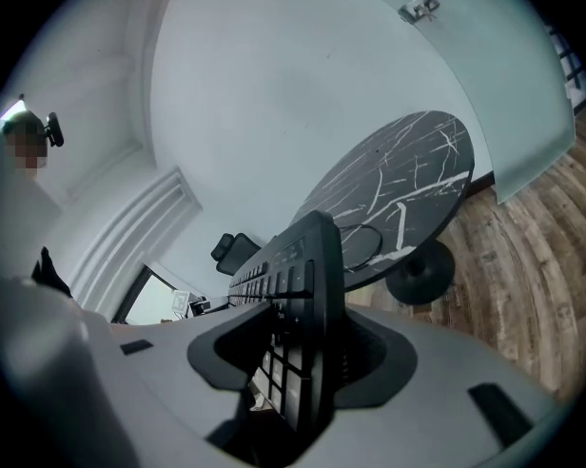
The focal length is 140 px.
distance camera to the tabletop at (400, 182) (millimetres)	242
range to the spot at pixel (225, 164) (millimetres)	1128
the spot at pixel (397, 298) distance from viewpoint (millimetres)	703
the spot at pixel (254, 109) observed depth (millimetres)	717
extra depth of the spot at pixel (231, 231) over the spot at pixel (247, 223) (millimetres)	281
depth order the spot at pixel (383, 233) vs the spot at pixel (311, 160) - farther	spot at pixel (311, 160)
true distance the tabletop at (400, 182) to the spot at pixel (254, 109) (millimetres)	940
